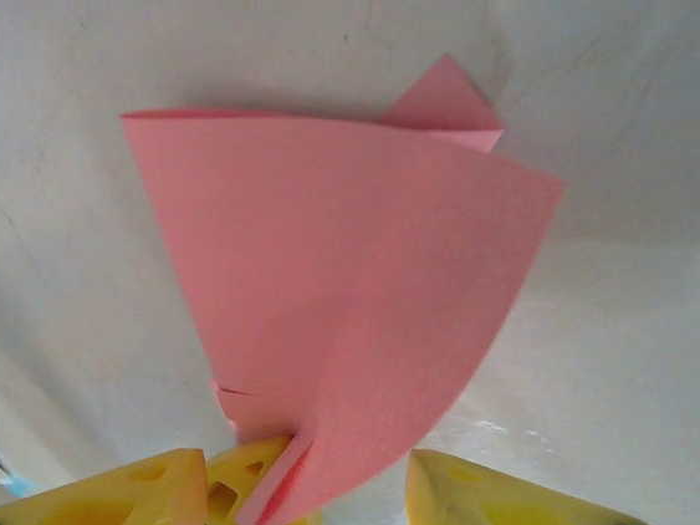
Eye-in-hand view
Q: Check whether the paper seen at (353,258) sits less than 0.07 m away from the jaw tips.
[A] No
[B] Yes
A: B
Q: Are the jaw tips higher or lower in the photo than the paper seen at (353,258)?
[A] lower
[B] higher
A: A
